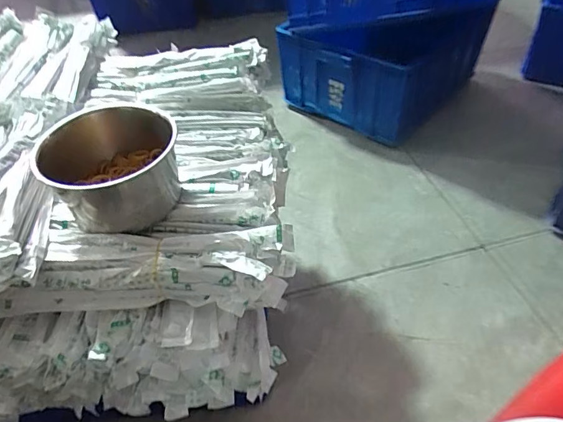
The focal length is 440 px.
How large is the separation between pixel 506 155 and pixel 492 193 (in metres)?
0.123

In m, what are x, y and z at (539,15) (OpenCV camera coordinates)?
(0.789, -0.598, 1.356)

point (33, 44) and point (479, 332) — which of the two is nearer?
point (33, 44)

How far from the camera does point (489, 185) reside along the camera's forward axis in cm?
108.9

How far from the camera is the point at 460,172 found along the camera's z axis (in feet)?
3.611

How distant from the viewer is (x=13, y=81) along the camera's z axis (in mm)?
604

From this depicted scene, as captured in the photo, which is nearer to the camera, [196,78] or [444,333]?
[196,78]

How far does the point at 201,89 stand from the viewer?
0.647 m

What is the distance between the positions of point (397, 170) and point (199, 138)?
2.143 ft

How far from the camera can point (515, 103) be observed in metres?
1.237

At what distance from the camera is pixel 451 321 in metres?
0.803

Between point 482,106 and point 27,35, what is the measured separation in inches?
46.35

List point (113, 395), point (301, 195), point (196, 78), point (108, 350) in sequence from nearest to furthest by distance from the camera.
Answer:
point (108, 350)
point (113, 395)
point (196, 78)
point (301, 195)

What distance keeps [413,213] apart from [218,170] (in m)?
0.605

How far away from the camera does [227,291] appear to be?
16.22 inches

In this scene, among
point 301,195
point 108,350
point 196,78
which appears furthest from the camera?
point 301,195

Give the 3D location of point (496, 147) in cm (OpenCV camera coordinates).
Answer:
(55.5, -16.5, 114.2)

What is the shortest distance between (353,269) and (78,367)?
0.592m

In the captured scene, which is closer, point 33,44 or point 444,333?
point 33,44

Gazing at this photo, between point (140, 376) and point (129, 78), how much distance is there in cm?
45.3

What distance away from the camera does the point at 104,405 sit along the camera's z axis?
0.487 m

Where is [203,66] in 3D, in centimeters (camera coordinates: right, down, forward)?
(-12.0, -22.1, 67.9)

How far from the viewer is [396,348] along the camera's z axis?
2.540ft
